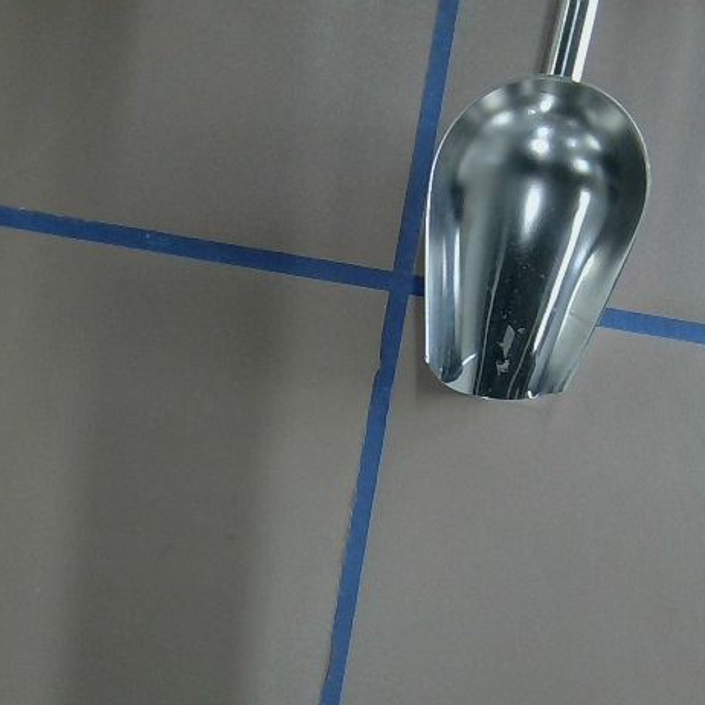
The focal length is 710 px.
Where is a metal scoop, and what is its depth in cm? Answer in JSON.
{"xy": [534, 243], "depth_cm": 31.8}
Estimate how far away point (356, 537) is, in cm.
35.1
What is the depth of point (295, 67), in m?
0.35
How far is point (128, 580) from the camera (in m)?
0.35
